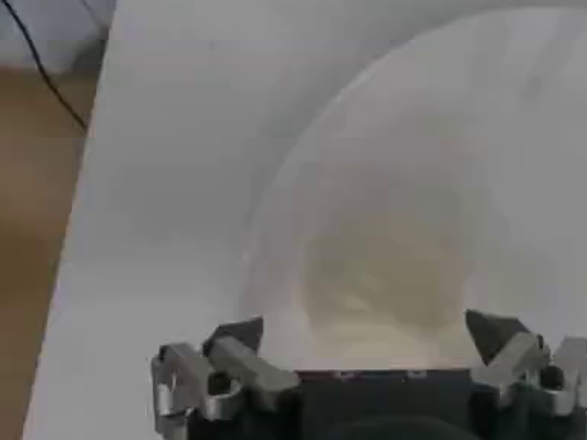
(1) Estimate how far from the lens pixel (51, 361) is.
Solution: 26 cm
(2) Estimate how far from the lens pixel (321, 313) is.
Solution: 26 cm
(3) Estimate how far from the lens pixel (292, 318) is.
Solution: 25 cm
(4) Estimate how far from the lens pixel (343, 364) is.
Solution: 26 cm
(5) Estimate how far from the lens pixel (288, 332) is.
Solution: 25 cm
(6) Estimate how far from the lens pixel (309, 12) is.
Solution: 25 cm
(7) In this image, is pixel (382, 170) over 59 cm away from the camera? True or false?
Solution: False
